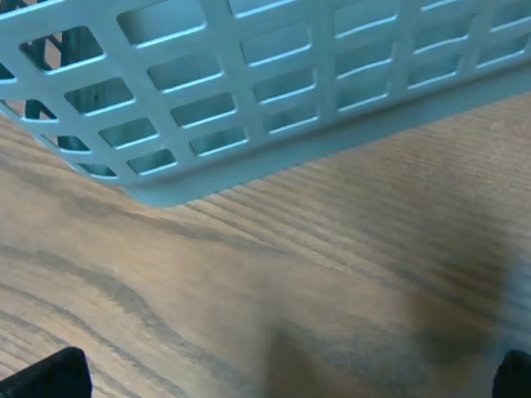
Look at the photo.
Input: How far are you from the basket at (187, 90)? Measure from the fingertips. No need to be exact. Tell me briefly.
Output: Something like 115 millimeters.
